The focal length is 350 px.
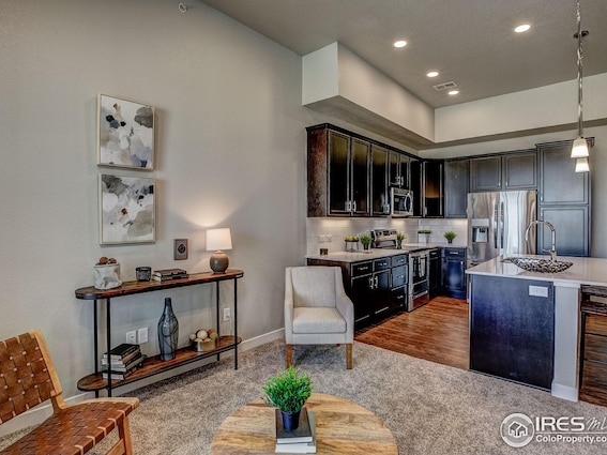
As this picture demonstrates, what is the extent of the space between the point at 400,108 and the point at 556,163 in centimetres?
249

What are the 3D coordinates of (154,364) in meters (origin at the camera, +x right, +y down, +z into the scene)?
(-1.16, 1.06, 2.65)

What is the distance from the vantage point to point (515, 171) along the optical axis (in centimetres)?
587

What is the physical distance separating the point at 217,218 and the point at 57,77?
1.68 metres

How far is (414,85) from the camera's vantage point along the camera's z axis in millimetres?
5354

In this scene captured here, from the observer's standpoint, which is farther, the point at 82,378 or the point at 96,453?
the point at 82,378

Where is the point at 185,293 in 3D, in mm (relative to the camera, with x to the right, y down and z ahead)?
(-1088, 611, 3157)

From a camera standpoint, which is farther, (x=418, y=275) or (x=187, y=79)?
(x=418, y=275)

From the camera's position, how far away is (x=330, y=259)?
14.0 feet

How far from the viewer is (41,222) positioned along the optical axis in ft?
7.52

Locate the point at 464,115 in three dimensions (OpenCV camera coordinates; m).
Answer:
(2.79, -1.96, 6.20)

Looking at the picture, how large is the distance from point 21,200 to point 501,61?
537cm

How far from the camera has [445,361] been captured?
3469mm

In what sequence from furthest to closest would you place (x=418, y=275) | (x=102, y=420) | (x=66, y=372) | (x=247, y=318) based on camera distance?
1. (x=418, y=275)
2. (x=247, y=318)
3. (x=66, y=372)
4. (x=102, y=420)

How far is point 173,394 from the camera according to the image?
8.90ft

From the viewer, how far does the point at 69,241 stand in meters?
2.42

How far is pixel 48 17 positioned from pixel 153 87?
2.62 ft

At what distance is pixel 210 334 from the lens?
3.19 m

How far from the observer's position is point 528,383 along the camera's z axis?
9.78 ft

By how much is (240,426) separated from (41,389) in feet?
3.52

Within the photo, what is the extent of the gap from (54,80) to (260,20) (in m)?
2.13

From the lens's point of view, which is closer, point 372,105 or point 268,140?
point 268,140

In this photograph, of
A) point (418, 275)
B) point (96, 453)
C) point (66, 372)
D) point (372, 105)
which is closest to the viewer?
point (96, 453)
